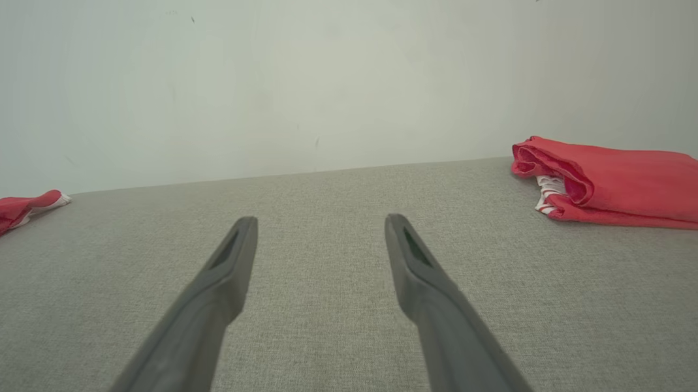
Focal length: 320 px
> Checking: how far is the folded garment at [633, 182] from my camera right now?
~0.293 meters
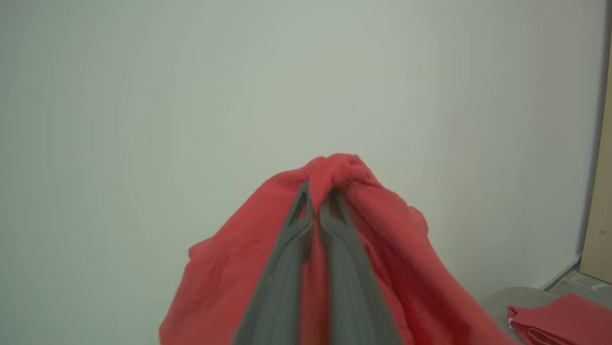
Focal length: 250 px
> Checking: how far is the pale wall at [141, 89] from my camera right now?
~0.332 meters
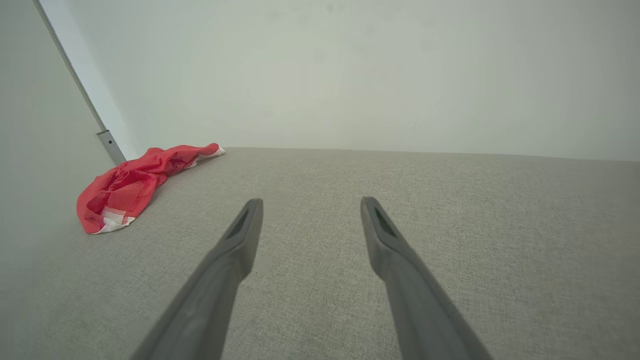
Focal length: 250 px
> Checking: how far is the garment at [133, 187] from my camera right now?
~0.373 meters
